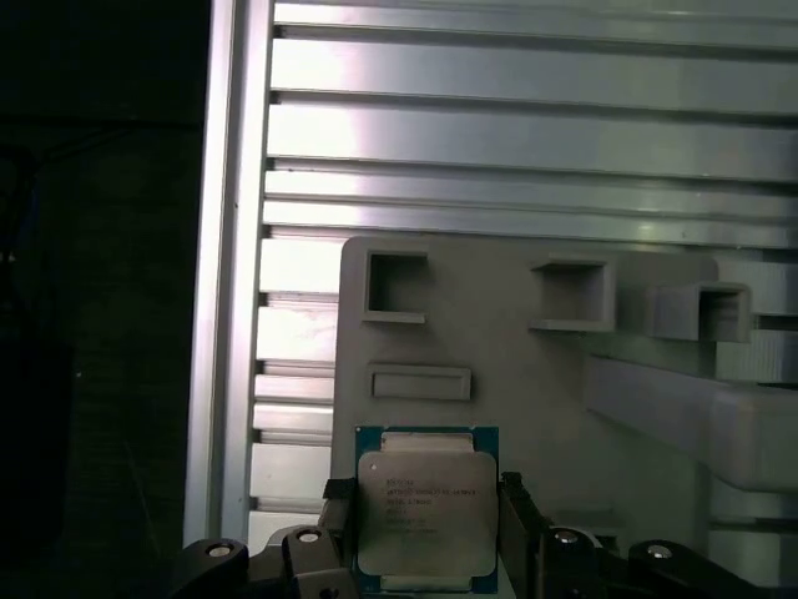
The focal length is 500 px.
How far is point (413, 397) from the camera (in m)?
0.27
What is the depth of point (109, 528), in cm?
111.2
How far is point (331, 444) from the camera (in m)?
0.29
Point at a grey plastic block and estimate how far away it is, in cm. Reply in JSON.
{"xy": [577, 283], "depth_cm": 27.4}
